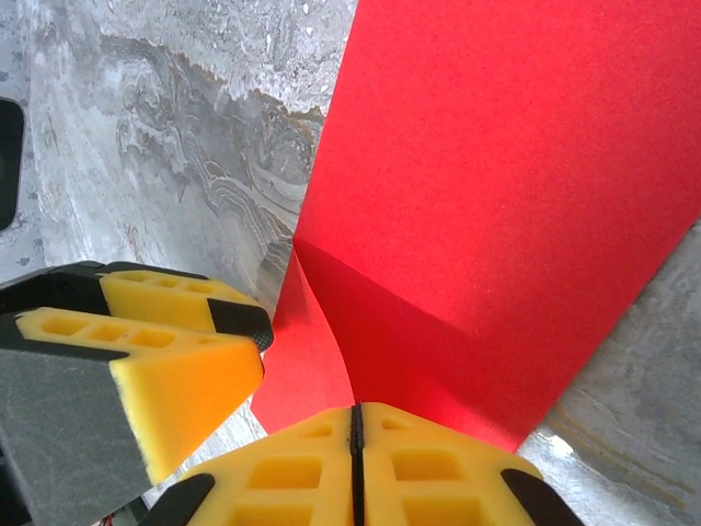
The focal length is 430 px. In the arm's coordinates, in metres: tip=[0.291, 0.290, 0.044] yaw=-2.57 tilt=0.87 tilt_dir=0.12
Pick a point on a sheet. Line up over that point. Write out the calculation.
Sheet: pixel (493, 186)
Where the gripper would land: (435, 388)
Gap right in the image ≈ 0.016 m
Gap up in the image ≈ 0.051 m
Image right, in the arm's axes = (cos(yaw), sin(yaw)) = (cos(-2.57), sin(-2.57)) = (-0.841, -0.541)
Image up, in the arm's axes = (-sin(yaw), cos(yaw)) = (0.541, -0.841)
Move = gap right · image right + gap up · image up = 0.016 · (-0.841, -0.541) + 0.051 · (0.541, -0.841) = (0.014, -0.052) m
Target = tip + move = (0.291, 0.290) + (0.014, -0.052) = (0.305, 0.238) m
Length of the move = √(0.014² + (-0.052)²) = 0.054 m
Lined up already (within 0.02 m)? 0.054 ≥ 0.02, so no
